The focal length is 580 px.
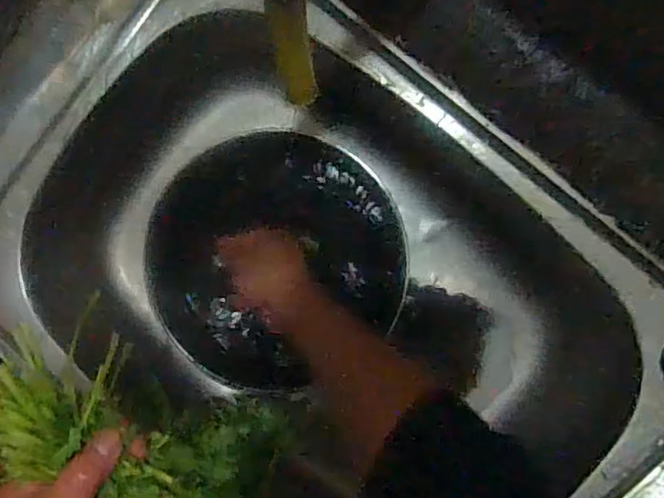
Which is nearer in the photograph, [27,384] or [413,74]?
[27,384]

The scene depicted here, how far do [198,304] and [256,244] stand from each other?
8.6cm

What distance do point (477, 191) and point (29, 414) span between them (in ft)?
1.63

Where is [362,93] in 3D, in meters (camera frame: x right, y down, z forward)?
(0.028, -0.165, 0.633)

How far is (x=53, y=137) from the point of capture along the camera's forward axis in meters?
0.50

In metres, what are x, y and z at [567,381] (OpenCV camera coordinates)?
(0.230, 0.134, 0.621)

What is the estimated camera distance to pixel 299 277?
588 mm

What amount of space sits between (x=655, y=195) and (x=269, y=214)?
0.32 metres

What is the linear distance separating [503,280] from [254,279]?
0.27 m

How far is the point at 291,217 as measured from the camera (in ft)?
1.90

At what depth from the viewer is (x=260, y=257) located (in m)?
0.59

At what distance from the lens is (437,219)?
663 mm

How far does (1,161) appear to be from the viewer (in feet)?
1.59

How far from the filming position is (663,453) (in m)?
0.48

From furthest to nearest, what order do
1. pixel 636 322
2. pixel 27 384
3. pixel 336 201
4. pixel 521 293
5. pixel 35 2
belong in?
pixel 521 293, pixel 336 201, pixel 636 322, pixel 35 2, pixel 27 384

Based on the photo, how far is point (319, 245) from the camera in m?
0.58

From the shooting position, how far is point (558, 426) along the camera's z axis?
0.62m

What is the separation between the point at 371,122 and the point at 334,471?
36.1 cm

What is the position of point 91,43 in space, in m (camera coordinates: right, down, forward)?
(-0.210, -0.179, 0.483)

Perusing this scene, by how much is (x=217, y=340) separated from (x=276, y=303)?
0.242 feet

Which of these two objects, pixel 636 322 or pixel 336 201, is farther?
pixel 336 201

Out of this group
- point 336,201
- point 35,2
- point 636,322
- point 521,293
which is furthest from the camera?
point 521,293
